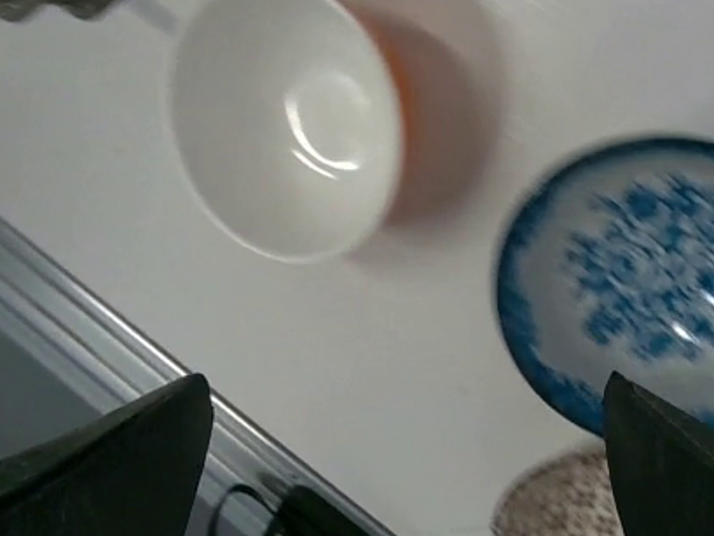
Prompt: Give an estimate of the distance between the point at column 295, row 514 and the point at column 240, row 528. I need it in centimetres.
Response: 6.4 cm.

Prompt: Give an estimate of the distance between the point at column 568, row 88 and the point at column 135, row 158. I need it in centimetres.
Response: 25.4 cm.

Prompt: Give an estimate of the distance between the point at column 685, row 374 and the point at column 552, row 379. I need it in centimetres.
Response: 5.5 cm.

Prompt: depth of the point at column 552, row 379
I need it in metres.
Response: 0.265 m.

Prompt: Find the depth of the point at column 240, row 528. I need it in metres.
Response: 0.482 m.

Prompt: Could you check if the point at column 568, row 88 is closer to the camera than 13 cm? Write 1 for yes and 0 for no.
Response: 0

